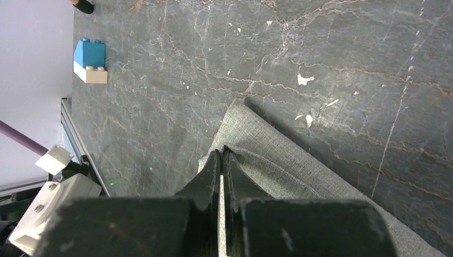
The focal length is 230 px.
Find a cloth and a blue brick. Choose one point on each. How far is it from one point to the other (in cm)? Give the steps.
Cloth: pixel (282, 168), depth ≈ 14.7 cm
Blue brick: pixel (90, 51), depth ≈ 35.1 cm
Gap in the image plane ≈ 28.2 cm
Depth gap = 35.1 - 14.7 = 20.4 cm
Total distance = sqrt(gap in the image plane^2 + depth gap^2) = sqrt(28.2^2 + 20.4^2) = 34.8 cm
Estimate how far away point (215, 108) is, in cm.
20.1
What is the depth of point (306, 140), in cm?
14.5
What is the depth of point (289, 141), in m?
0.149
